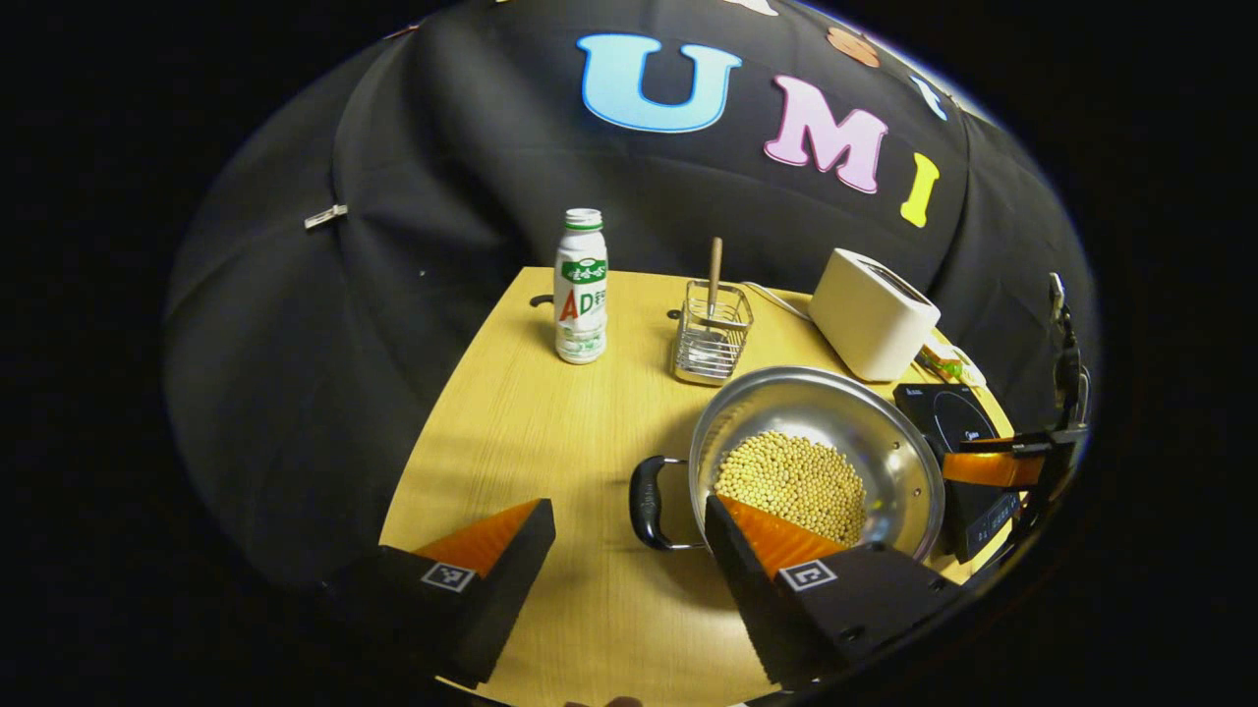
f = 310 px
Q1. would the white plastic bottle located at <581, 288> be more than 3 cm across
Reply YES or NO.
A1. YES

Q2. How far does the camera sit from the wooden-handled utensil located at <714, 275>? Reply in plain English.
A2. Relative to the camera, the wooden-handled utensil located at <714, 275> sits at a depth of 38.0 cm.

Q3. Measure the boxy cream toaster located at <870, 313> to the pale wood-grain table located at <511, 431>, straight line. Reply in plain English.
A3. distance from the boxy cream toaster located at <870, 313> to the pale wood-grain table located at <511, 431> is roughly 51.8 cm

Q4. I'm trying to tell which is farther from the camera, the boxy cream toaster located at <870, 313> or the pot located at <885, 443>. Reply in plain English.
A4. Given the boxy cream toaster located at <870, 313> and the pot located at <885, 443>, the farther one from the lens is the boxy cream toaster.

